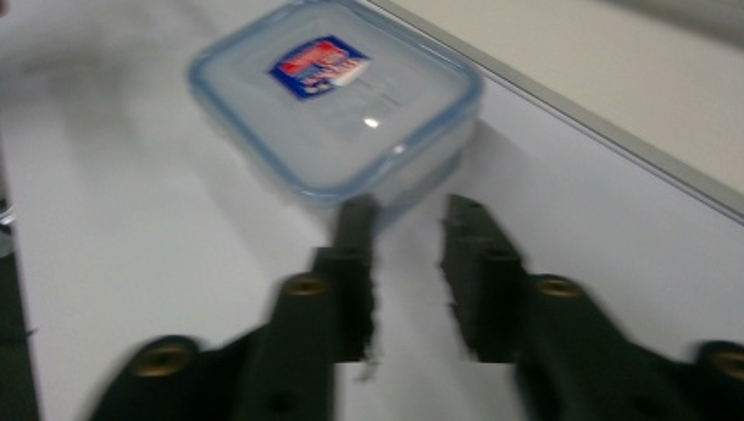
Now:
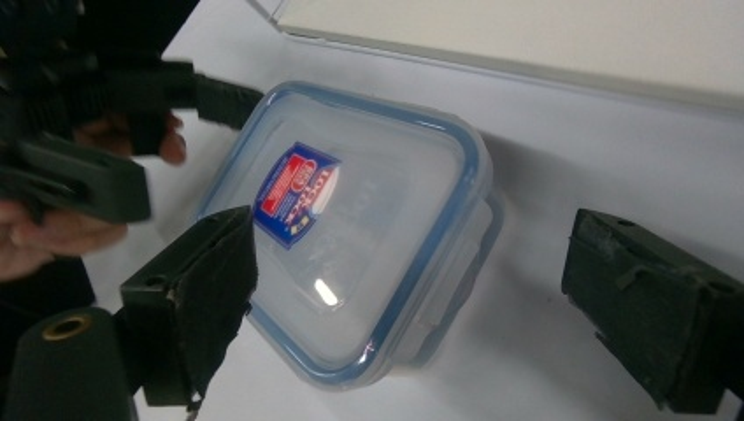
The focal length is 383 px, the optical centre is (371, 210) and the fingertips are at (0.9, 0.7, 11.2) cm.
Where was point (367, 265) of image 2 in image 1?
[370, 128]
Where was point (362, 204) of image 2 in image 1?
[379, 90]
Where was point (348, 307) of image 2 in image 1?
[344, 151]
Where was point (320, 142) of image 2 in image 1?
[354, 42]
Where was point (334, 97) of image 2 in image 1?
[376, 17]
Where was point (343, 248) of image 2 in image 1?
[353, 112]
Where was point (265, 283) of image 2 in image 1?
[264, 119]
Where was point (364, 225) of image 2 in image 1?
[376, 103]
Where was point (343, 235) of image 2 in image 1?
[355, 105]
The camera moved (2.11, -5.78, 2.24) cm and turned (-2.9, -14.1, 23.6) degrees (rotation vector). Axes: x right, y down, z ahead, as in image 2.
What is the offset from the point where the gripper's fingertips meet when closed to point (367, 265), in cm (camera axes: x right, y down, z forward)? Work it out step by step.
Same point in image 1: (370, 128)
Lens distortion: small
Without the rotation = (370, 128) rotated by (2.9, 14.1, -23.6) degrees = (425, 94)
Shift in y = 94 - 265 = -171 px
Pixels from centre = 94 - 210 = -116 px
Depth = (focal length * move down - pixels from centre * move ahead) / shift = (383 * (-5.78) - (-116) * 2.24) / (-171) = (-2213.74 - (-259.84)) / (-171) = -1953.9 / (-171) = 11.4 cm
Right of the camera = (x - centre x) * depth / focal length = (367 - 371) * 11.4 / 383 = -0.1 cm
Down from the camera = (y - centre y) * depth / focal length = (265 - 210) * 11.4 / 383 = 1.6 cm
From the fingertips = (right, down, depth) - fingertips = (-0.1, 1.6, 11.4) - (0.9, 0.7, 11.2) = (-1.0, 0.9, 0.2) cm
Between the fingers? maybe
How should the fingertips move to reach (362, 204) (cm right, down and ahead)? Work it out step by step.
Same point in image 1: (379, 90)
Lens distortion: small
Without the rotation = (379, 90) rotated by (2.9, 14.1, -23.6) degrees = (418, 54)
Shift in y = 54 - 204 = -150 px
Pixels from centre = 54 - 210 = -156 px
Depth = (focal length * move down - pixels from centre * move ahead) / shift = (383 * (-5.78) - (-156) * 2.24) / (-150) = (-2213.74 - (-349.44)) / (-150) = -1864.3 / (-150) = 12.4 cm
Right of the camera = (x - centre x) * depth / focal length = (362 - 371) * 12.4 / 383 = -0.3 cm
Down from the camera = (y - centre y) * depth / focal length = (204 - 210) * 12.4 / 383 = -0.2 cm
From the fingertips = (right, down, depth) - fingertips = (-0.3, -0.2, 12.4) - (0.9, 0.7, 11.2) = (-1.2, -0.9, 1.2) cm
Between the fingers? maybe
